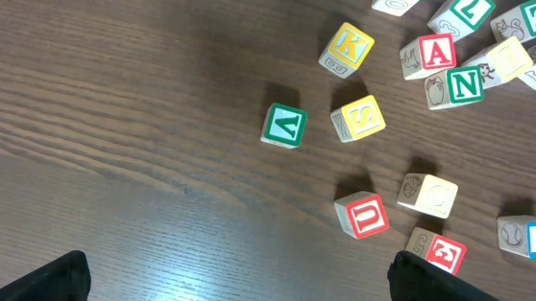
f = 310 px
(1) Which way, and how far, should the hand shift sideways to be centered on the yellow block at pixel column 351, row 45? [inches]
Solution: Something like 3.8in to the right.
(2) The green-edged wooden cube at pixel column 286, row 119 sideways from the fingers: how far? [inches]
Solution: 1.6in to the right to line up with the green-edged wooden cube at pixel column 286, row 119.
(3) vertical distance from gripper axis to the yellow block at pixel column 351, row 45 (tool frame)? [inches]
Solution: Nudge it 1.7in up.
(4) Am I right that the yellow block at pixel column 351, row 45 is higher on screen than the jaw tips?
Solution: Yes.
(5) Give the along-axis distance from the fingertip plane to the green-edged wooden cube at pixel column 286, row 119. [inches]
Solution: 6.9in ahead.
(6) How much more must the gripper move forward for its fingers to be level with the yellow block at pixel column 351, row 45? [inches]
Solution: Estimated 8.1in.
